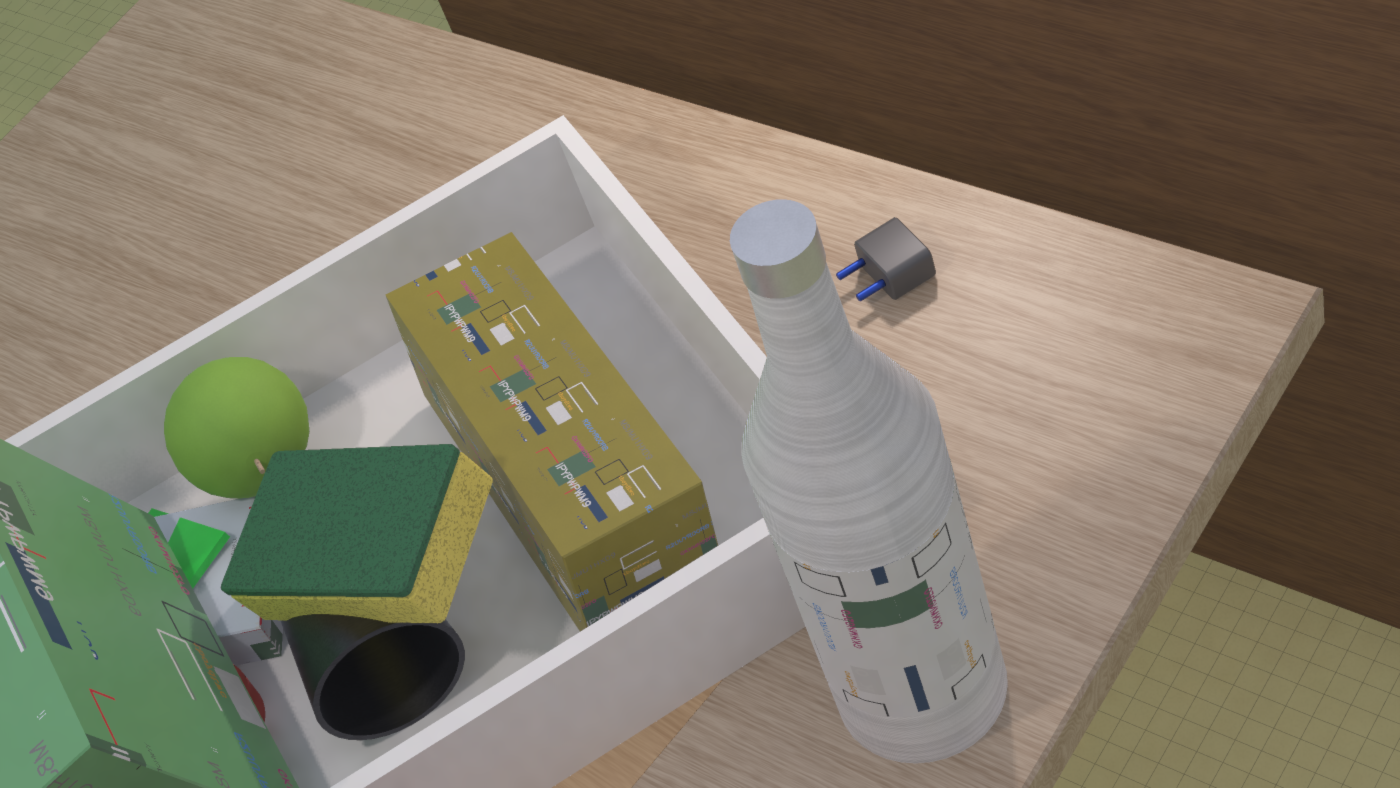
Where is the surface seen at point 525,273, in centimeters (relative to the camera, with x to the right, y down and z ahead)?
(-8.5, -5.9, 107.6)

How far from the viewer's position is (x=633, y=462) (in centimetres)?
98.3

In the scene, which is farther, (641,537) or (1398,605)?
(1398,605)

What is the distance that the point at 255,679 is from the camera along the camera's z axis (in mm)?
1059

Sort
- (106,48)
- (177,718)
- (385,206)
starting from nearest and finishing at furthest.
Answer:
(177,718) < (385,206) < (106,48)

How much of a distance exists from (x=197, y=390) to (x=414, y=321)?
0.111 m

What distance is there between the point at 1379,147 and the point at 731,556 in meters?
0.509

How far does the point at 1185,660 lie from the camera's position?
1.630m

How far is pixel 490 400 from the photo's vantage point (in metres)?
1.023

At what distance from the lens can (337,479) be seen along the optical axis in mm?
991

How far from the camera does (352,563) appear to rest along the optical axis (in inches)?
37.66

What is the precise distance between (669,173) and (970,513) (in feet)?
0.970

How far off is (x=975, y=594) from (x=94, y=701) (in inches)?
13.94

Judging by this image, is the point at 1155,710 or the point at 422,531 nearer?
the point at 422,531

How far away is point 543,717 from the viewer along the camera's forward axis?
949 millimetres

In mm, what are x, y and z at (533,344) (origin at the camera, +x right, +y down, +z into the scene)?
(-79, -23, 1043)

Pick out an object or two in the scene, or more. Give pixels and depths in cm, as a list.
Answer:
- box (552, 429): 100.5 cm
- plug (891, 260): 110.2 cm

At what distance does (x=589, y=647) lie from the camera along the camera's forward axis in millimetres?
934
